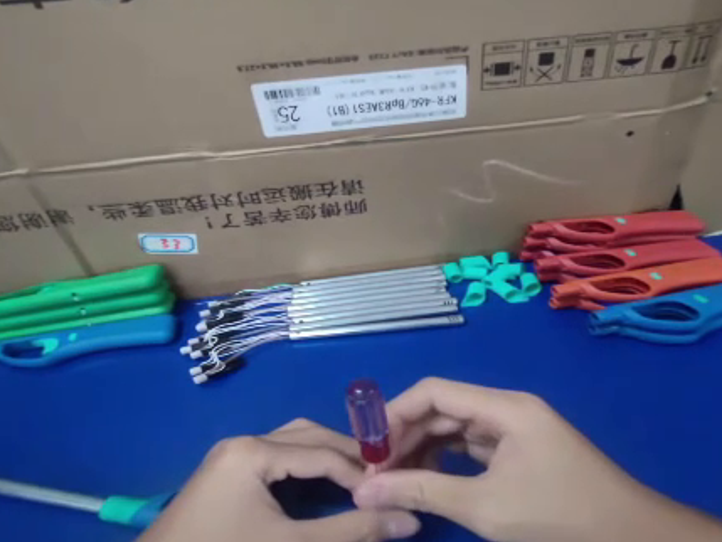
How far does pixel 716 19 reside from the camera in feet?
1.147

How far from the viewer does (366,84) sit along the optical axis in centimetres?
34.7

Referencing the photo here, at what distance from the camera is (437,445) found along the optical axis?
273mm

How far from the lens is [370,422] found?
0.695ft

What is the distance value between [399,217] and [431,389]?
0.806 ft

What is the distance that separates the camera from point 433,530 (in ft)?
0.887

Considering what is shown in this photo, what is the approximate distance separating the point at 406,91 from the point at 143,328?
1.012 ft

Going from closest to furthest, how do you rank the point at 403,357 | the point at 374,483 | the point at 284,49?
the point at 374,483 → the point at 284,49 → the point at 403,357

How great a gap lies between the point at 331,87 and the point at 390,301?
22.1 centimetres

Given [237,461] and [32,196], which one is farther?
[32,196]

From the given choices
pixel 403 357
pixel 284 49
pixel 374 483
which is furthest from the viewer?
pixel 403 357

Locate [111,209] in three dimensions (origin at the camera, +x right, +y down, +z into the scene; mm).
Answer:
(-187, -63, 410)

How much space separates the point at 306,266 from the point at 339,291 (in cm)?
4.4

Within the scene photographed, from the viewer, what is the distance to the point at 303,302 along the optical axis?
17.76 inches

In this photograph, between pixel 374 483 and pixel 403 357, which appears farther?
pixel 403 357

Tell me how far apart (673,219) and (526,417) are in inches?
13.93

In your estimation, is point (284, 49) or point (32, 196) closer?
point (284, 49)

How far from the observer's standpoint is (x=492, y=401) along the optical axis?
22.3 cm

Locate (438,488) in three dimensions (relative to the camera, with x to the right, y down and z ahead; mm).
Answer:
(32, 114, 226)

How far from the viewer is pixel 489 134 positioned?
0.389 m

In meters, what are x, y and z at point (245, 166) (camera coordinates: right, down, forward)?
(-0.084, -0.103, 0.390)

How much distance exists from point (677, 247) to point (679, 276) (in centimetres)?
5.5

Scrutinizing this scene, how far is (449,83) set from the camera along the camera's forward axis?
353 millimetres
